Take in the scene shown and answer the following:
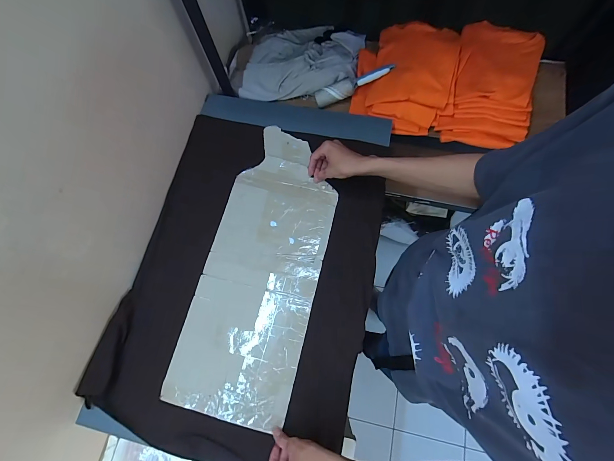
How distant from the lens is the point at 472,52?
2.445 ft

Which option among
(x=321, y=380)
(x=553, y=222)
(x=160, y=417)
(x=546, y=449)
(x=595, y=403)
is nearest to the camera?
(x=595, y=403)

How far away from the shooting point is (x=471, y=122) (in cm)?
73.2

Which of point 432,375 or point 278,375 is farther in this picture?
point 278,375

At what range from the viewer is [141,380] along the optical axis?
613mm

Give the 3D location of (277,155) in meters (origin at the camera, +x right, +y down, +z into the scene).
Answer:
(-0.075, -0.187, 0.718)

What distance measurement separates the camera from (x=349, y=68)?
833 millimetres

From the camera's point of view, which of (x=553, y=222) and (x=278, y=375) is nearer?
(x=553, y=222)

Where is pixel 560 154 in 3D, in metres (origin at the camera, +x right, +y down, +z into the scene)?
(0.252, -0.075, 0.285)

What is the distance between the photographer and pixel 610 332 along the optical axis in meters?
0.201

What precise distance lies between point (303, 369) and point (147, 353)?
0.360m

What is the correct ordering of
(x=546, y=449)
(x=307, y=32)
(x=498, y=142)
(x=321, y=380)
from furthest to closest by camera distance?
(x=307, y=32) → (x=498, y=142) → (x=321, y=380) → (x=546, y=449)

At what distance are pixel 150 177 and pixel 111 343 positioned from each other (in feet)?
1.344

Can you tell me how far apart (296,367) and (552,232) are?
478 mm

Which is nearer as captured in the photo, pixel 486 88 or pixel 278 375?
pixel 278 375

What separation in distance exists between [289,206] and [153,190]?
374mm

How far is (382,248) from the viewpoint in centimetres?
153.7

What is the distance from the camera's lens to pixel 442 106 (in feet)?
2.407

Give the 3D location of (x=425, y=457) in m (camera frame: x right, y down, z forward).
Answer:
(0.526, 1.003, 1.270)

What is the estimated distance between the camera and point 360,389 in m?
1.477

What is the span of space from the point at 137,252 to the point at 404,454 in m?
1.393

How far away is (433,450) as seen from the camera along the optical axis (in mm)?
1288

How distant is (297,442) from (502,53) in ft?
3.220
